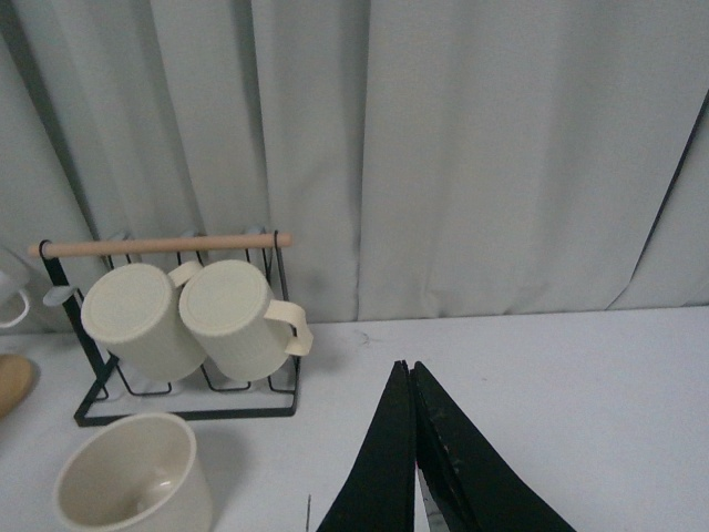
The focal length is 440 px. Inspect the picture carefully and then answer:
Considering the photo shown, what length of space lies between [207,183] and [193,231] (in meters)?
0.062

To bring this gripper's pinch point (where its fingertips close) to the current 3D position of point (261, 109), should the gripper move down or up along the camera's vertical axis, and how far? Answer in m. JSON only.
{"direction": "up", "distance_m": 0.165}

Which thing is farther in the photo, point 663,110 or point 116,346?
point 663,110

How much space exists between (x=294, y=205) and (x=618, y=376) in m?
0.408

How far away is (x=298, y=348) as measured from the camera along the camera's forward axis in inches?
16.49

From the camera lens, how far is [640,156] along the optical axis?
1.434ft

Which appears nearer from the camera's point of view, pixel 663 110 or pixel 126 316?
pixel 126 316

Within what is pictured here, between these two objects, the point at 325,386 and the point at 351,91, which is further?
the point at 325,386

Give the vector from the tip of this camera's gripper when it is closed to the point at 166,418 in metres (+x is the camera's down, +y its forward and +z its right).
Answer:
(0.094, 0.245, -0.156)

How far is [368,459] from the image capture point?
0.227 feet

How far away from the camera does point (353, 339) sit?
557 millimetres

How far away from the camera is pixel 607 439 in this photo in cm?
42.5

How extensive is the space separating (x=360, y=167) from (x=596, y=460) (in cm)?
35.7

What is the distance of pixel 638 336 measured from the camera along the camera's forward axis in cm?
55.1

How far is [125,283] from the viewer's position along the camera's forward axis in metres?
0.370

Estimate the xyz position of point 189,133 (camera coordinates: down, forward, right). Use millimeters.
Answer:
(-126, 402, -151)

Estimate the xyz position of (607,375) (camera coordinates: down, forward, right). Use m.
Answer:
(0.118, 0.497, 0.287)

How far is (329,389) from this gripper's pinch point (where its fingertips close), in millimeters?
403

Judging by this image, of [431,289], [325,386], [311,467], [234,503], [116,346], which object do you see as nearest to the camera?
[116,346]

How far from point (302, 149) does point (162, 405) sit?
305 millimetres

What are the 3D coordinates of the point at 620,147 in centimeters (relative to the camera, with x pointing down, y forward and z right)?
(-12.2, 43.3, 26.3)

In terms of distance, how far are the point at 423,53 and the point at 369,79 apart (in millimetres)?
50

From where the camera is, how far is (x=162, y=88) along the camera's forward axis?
0.389 m

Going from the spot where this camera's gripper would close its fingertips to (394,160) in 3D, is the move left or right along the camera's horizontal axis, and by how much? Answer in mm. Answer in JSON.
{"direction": "right", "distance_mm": 31}

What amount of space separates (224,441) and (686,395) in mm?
488

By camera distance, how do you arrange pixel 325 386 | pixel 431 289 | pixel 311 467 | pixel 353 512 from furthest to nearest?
pixel 431 289 > pixel 325 386 > pixel 311 467 > pixel 353 512

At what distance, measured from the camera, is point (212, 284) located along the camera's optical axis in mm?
371
